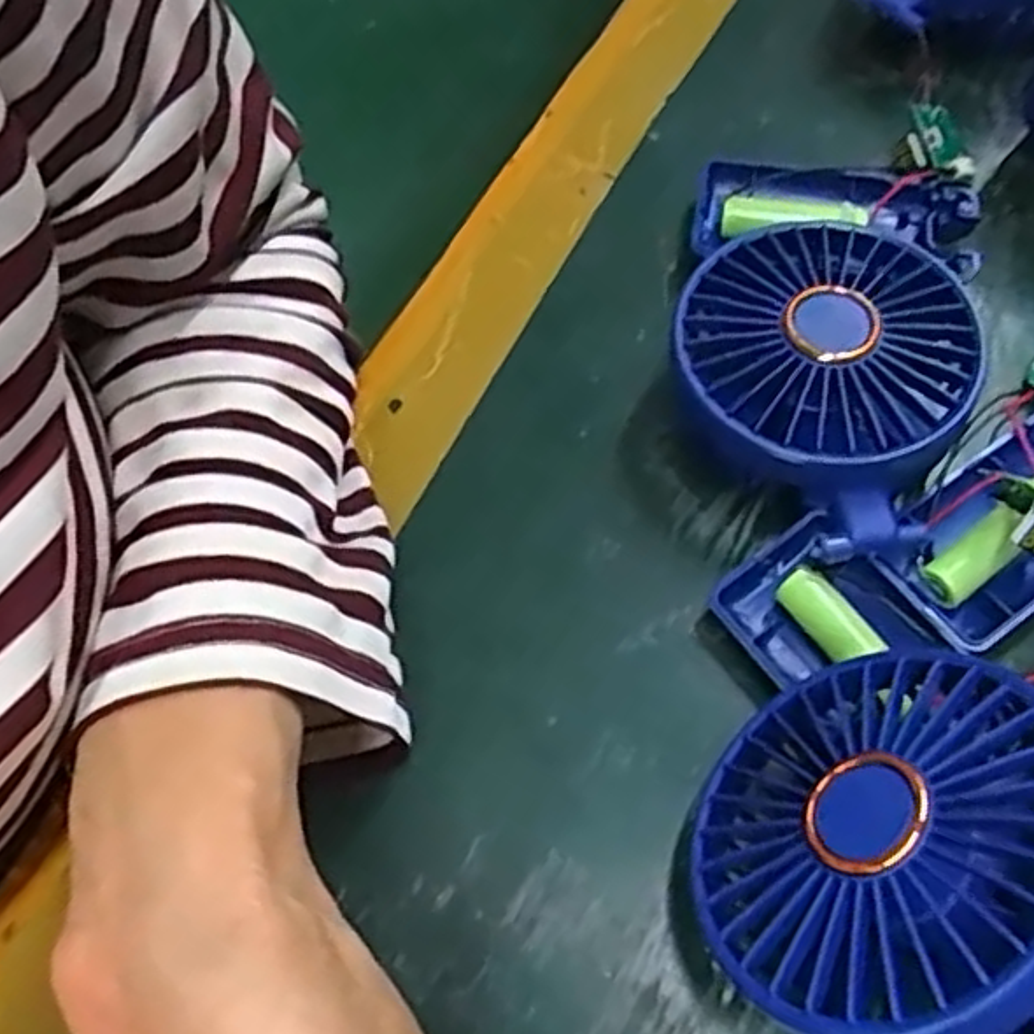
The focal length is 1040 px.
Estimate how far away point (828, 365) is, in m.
0.297
